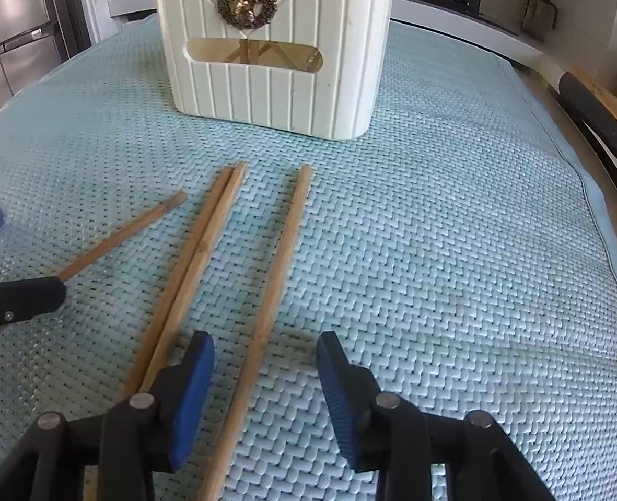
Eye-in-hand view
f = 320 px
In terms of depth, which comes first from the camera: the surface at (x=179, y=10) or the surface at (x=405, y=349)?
the surface at (x=405, y=349)
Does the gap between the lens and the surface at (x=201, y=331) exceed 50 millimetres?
yes
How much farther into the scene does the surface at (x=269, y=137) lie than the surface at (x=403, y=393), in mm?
95 millimetres
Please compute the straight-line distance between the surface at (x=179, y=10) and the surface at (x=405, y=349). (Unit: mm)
234 millimetres
